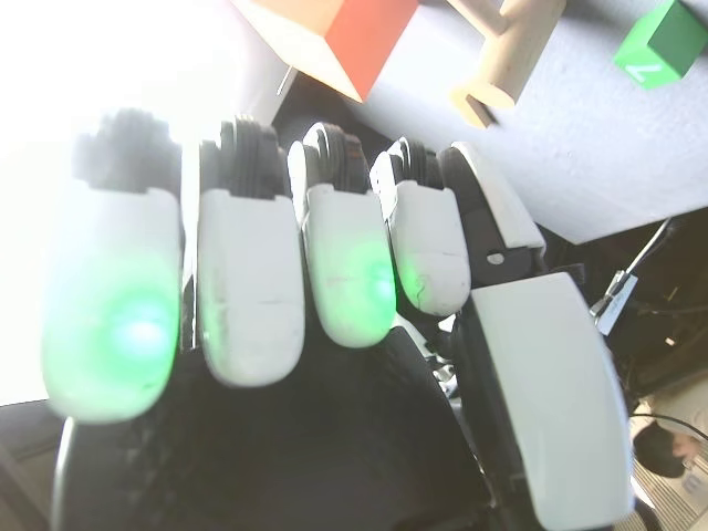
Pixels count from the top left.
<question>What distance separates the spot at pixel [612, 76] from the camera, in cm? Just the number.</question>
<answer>25.6</answer>
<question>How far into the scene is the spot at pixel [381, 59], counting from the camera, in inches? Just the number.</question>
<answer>11.5</answer>
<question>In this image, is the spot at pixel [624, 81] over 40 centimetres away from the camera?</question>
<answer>No</answer>
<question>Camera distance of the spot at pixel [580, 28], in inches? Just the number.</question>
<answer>9.1</answer>
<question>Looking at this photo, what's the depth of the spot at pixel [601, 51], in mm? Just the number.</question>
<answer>239</answer>
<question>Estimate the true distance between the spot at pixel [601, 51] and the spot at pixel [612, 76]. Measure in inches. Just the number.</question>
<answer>1.1</answer>
